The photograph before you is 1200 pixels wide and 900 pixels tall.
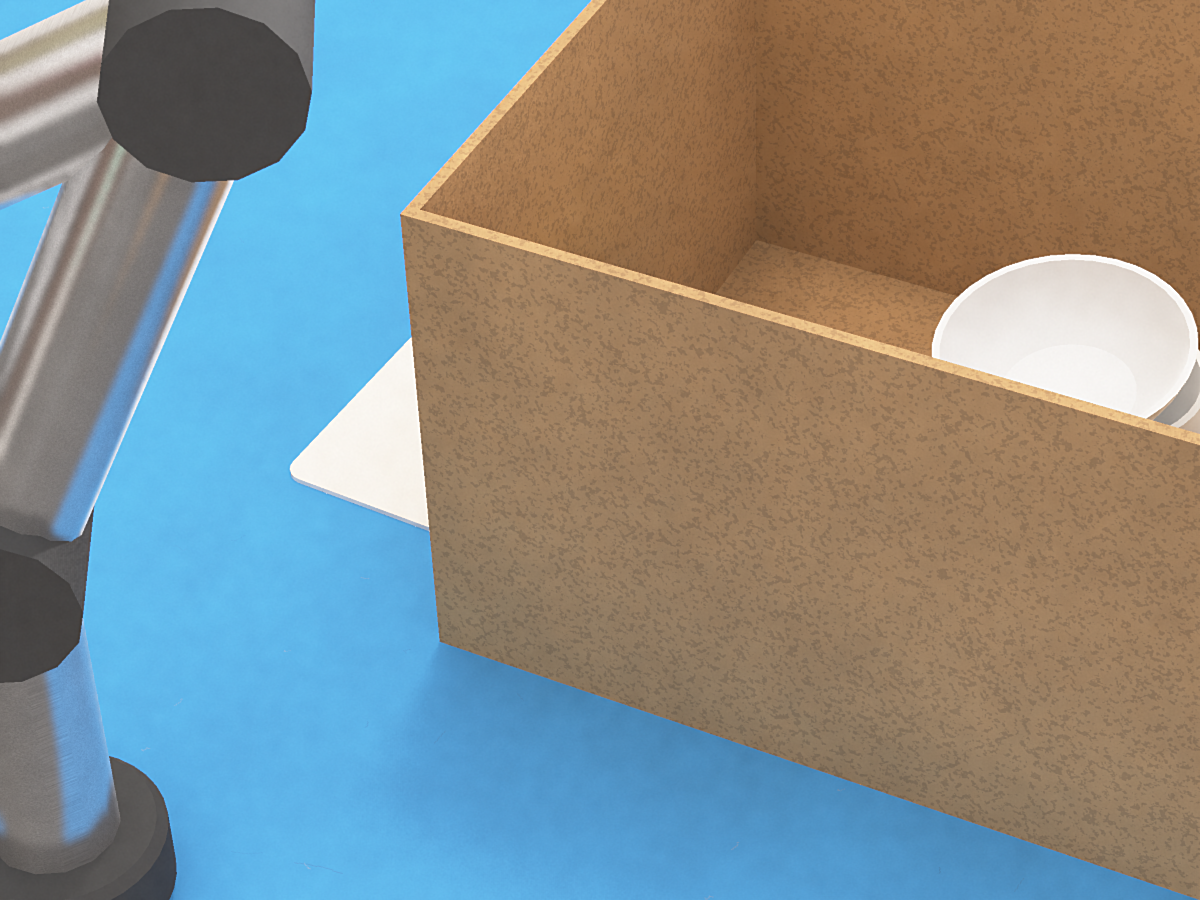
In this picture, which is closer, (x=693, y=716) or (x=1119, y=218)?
(x=693, y=716)

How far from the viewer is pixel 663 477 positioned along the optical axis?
128.1cm

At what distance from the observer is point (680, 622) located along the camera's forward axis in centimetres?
132.7

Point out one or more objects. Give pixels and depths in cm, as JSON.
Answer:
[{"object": "bowl", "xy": [1076, 331], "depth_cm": 135.0}]

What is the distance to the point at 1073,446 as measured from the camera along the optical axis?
3.854 feet

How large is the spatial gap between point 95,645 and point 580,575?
8.48 inches

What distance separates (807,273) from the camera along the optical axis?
1.575 meters

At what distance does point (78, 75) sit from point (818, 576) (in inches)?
14.45

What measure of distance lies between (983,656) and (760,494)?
0.101 m

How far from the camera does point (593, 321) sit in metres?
1.247

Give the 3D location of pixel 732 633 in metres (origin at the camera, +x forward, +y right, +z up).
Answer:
(1.317, 0.051, -0.071)

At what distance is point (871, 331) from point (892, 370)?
0.351 m

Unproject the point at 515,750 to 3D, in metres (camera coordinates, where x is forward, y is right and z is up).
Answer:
(1.357, -0.034, -0.119)

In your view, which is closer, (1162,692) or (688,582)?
(1162,692)

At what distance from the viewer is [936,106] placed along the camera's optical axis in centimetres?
149.7

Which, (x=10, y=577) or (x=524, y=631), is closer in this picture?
(x=10, y=577)

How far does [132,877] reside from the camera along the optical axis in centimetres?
126.9

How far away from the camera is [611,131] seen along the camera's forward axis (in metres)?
1.404
